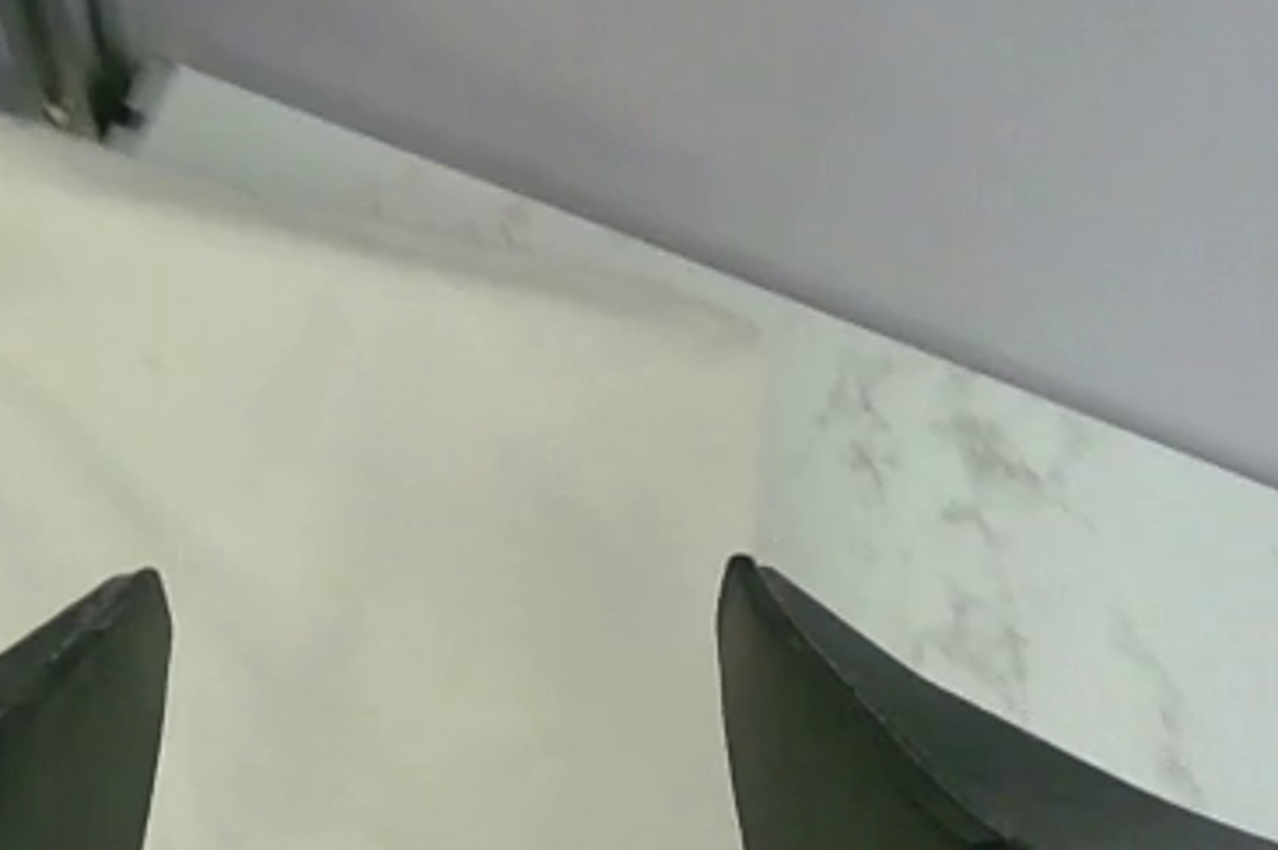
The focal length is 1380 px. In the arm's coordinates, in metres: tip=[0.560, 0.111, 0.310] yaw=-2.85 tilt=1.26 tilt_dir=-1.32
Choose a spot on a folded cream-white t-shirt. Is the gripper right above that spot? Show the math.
Folded cream-white t-shirt: at (222, 603)
Where the gripper would land: (351, 803)
Gap right in the image ≈ -0.031 m
Gap up in the image ≈ 0.042 m
Image right, in the arm's axes = (cos(yaw), sin(yaw)) = (cos(-2.85), sin(-2.85)) = (-0.958, -0.287)
Image up, in the arm's axes = (-sin(yaw), cos(yaw)) = (0.287, -0.958)
Move = gap right × image right + gap up × image up = -0.031 × (-0.958, -0.287) + 0.042 × (0.287, -0.958) = (0.042, -0.031) m
Target = tip + move = (0.560, 0.111) + (0.042, -0.031) = (0.602, 0.080) m
Distance to move = √(0.042² + (-0.031)²) = 0.052 m
Lined up (within 0.02 m)? 0.052 ≥ 0.02, so no
